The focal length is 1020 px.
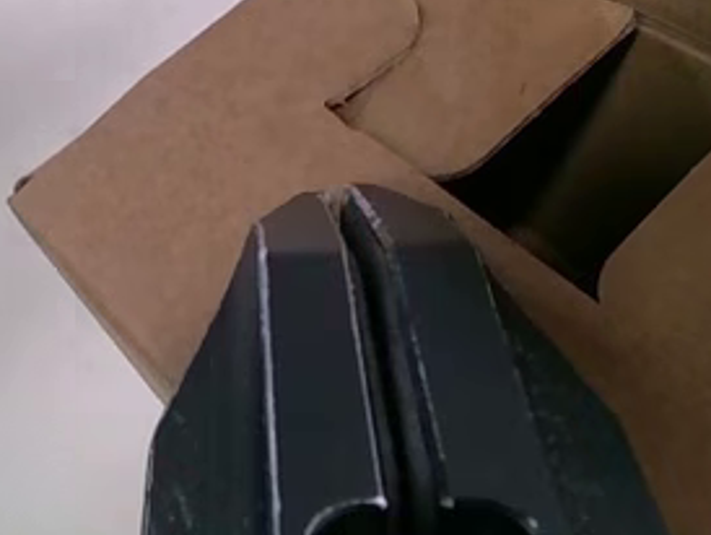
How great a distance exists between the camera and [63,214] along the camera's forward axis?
4.85 inches

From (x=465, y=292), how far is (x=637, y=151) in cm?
5.7

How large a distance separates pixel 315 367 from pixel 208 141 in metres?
0.063

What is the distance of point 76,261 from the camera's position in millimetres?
119

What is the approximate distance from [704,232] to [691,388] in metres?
0.018

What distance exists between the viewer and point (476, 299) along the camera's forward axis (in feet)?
0.265

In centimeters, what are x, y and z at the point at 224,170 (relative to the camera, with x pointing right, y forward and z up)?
(-1.6, 12.2, 1.2)

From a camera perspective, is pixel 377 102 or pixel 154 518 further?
pixel 377 102

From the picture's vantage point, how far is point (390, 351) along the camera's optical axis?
0.074 m

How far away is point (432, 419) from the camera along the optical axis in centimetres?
6.6

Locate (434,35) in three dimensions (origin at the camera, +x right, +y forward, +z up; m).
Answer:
(0.010, 0.130, 0.030)

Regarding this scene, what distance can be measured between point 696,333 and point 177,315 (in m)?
0.053

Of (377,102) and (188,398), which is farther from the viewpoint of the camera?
(377,102)

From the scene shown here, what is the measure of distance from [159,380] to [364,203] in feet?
0.101

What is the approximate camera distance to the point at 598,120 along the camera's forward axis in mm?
131

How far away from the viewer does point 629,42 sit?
0.126 metres

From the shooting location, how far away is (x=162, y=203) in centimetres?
12.1

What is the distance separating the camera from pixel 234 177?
0.398ft

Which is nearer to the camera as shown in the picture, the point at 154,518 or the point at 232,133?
the point at 154,518

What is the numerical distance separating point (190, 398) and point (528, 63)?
73 millimetres

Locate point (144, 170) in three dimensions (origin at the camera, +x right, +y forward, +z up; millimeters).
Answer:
(-27, 125, 12)
